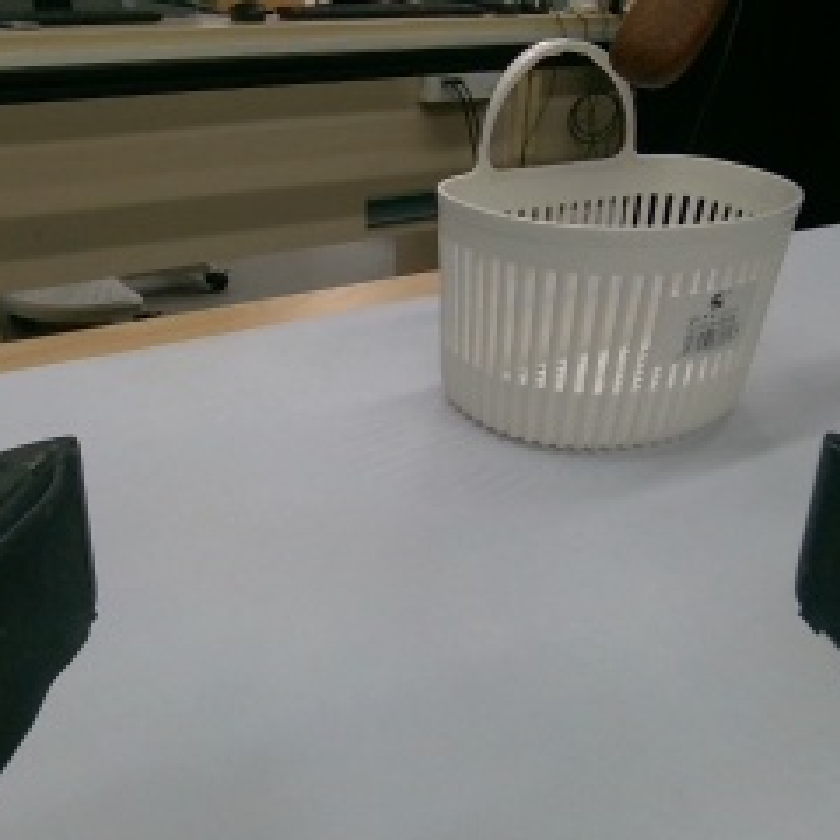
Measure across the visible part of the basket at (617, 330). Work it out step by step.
Actual size ~ 14.1 cm
Opposite edges: (440, 206), (764, 308)
Size in the image = sqrt((764 - 440)**2 + (308 - 206)**2) = 340 px
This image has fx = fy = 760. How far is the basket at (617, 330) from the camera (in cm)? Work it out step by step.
Distance from the camera = focal length * actual size / size in the image = 760 * 14.1 / 340 = 31.5 cm
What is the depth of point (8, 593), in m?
0.074
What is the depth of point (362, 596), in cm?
25.6
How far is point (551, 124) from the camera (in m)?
1.617
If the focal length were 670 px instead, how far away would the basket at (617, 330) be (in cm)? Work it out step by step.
Distance from the camera = focal length * actual size / size in the image = 670 * 14.1 / 340 = 27.8 cm
